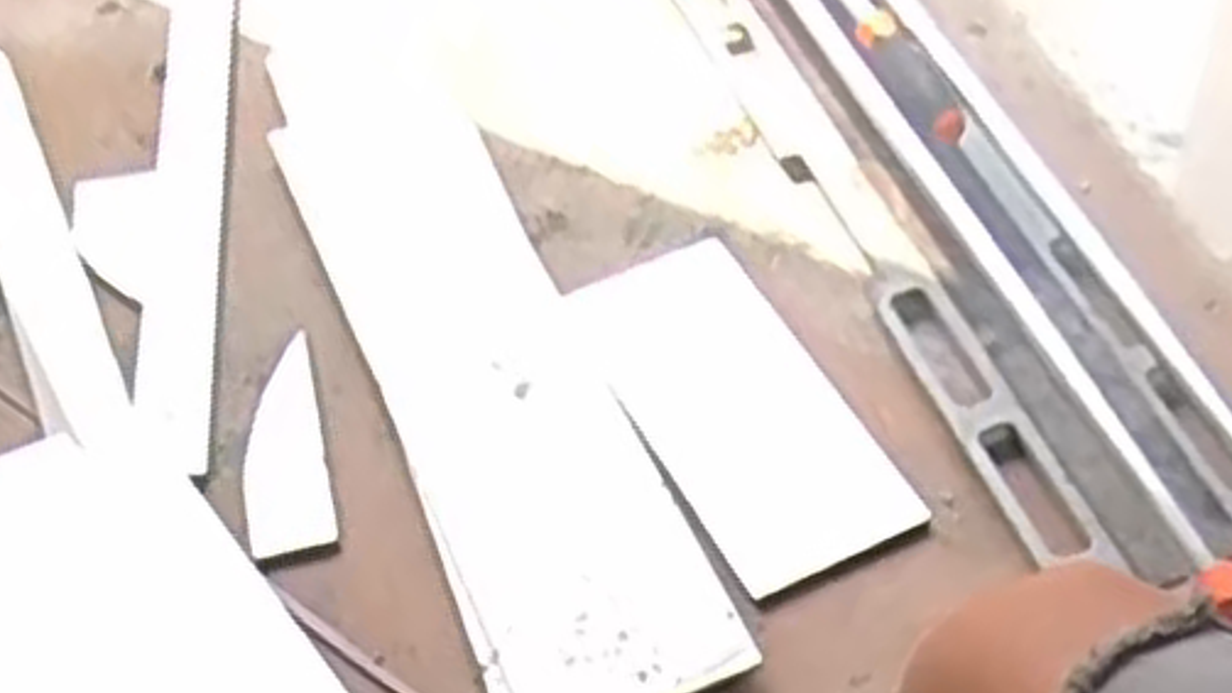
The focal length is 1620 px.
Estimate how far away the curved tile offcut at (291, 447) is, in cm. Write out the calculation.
Edge pixels: (296, 332), (331, 550)
True size ~ 12.4 cm
Size in the image = sqrt((331 - 296)**2 + (550 - 332)**2) = 221 px
Depth = focal length * true size / size in the image = 1620 * 12.4 / 221 = 90.9 cm
